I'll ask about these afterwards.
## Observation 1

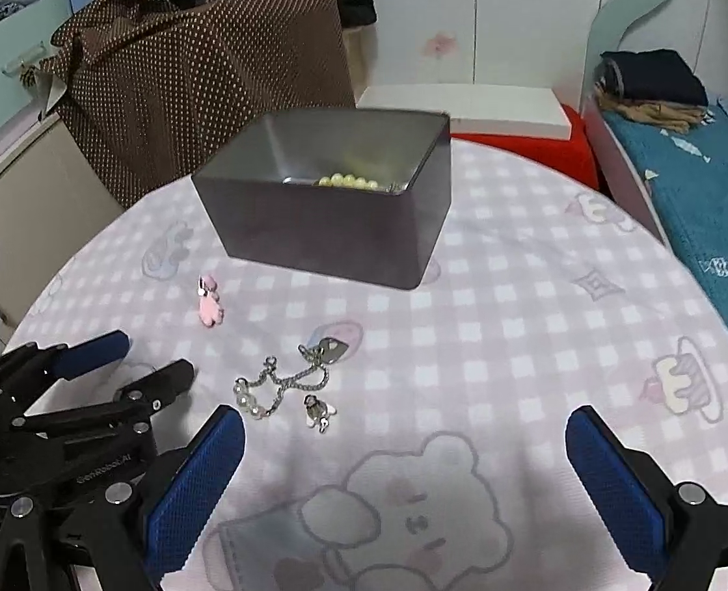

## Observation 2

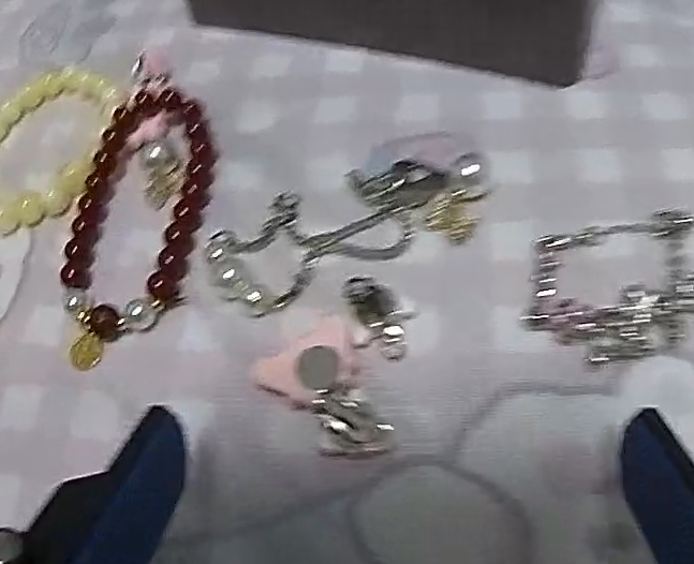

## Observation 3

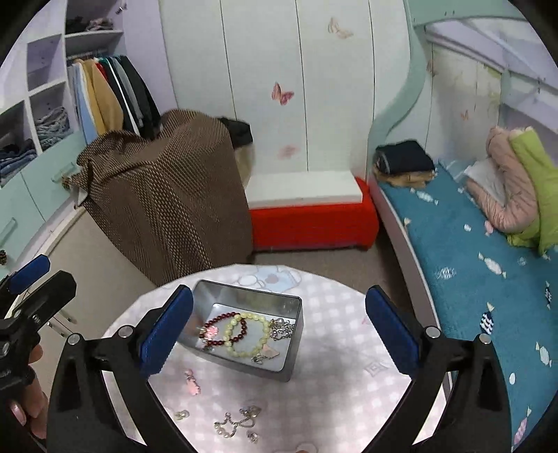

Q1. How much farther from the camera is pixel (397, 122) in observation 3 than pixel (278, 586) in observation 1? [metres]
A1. 0.879 m

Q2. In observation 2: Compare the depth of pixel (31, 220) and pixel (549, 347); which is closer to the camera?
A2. pixel (549, 347)

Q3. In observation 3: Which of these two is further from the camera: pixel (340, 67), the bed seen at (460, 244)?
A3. pixel (340, 67)

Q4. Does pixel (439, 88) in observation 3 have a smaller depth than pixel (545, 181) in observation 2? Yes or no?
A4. no

